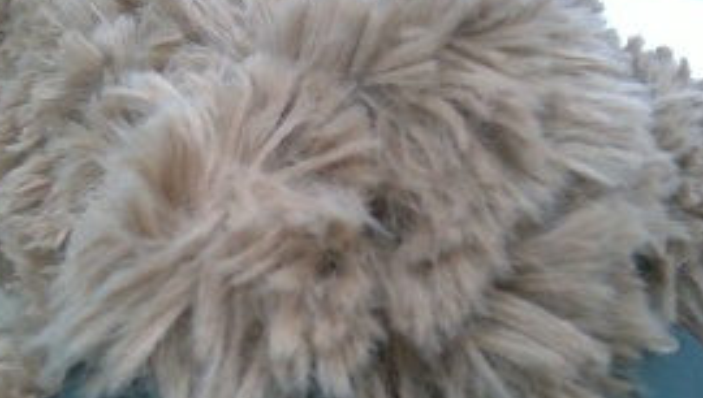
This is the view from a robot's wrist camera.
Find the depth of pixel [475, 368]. It's roughly 65 millimetres from the lens.
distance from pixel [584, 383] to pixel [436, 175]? Somewhere around 29 millimetres.
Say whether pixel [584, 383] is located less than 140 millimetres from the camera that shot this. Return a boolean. True
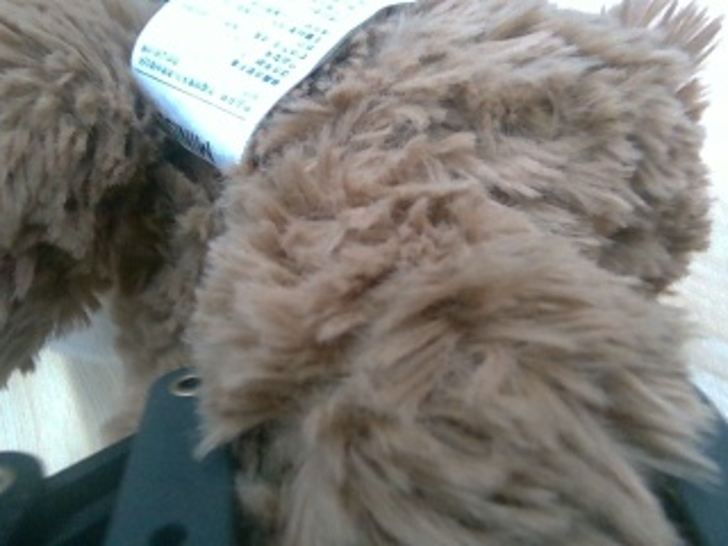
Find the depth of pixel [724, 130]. It's roughly 203 millimetres from the lens.
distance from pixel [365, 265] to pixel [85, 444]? Somewhere around 183 millimetres.
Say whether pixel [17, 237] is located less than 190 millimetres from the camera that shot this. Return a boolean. True
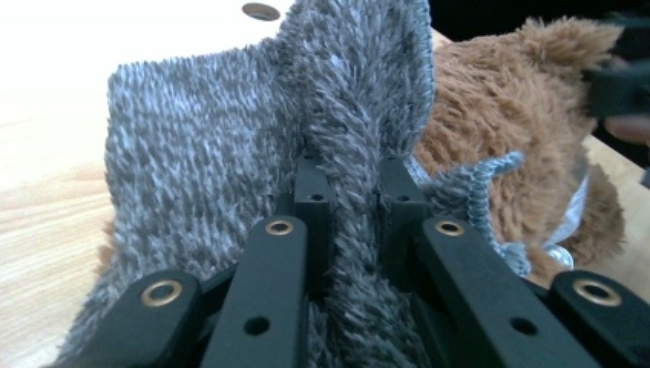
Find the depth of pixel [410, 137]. It's roughly 119 millimetres from the lens.
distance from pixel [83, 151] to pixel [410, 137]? Somewhere around 222 millimetres.
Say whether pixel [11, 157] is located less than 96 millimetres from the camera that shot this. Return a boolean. False
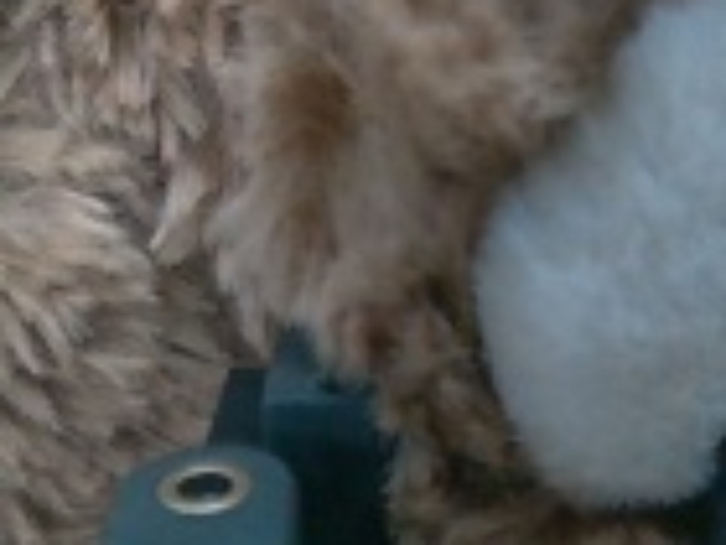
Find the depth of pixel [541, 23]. It's roughly 65 millimetres from the lens.
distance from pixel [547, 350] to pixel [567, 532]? Somewhere around 17 millimetres.
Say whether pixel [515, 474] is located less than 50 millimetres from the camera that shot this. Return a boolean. False
